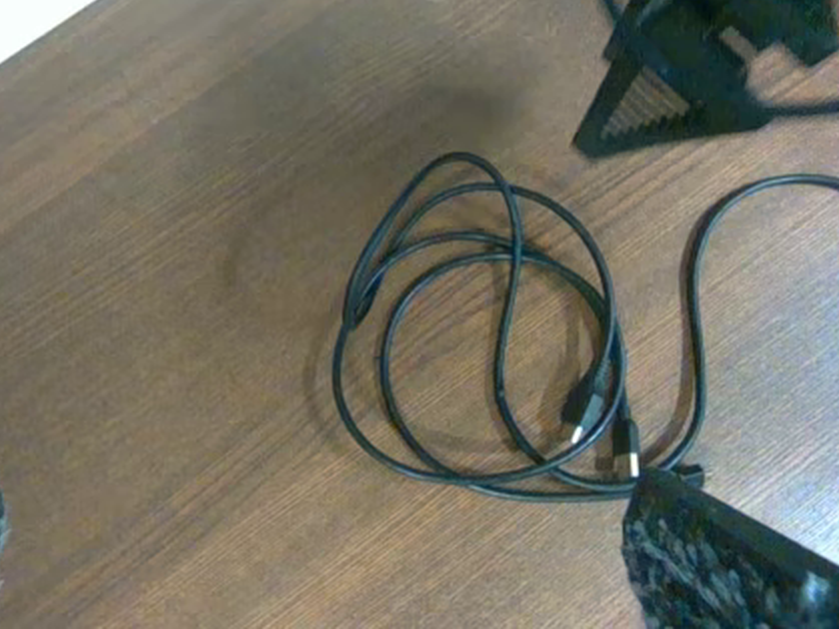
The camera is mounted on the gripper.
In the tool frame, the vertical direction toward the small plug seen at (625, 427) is down.
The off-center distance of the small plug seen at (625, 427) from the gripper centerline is 17.8 cm right.
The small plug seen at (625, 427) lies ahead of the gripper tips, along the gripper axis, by 23.2 cm.
